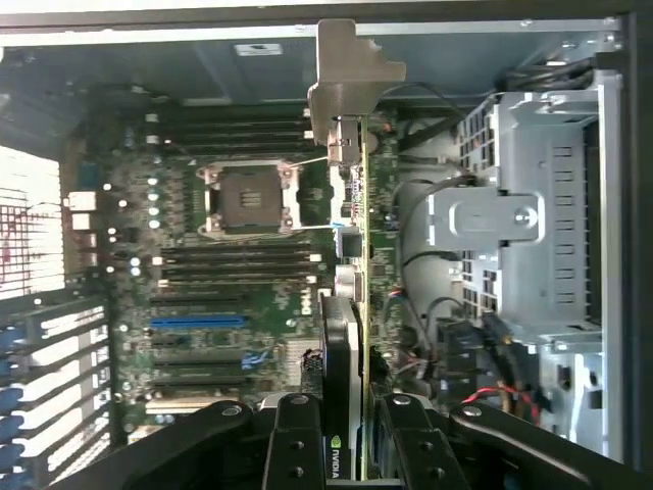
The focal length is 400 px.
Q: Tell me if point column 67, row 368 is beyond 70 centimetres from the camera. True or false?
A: false
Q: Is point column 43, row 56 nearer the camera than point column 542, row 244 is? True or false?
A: true
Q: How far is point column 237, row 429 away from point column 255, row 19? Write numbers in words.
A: twenty-three centimetres
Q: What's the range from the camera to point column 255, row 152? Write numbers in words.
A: thirty-nine centimetres
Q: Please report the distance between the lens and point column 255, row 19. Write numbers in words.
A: twenty-four centimetres
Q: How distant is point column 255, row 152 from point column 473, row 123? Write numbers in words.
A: twenty centimetres
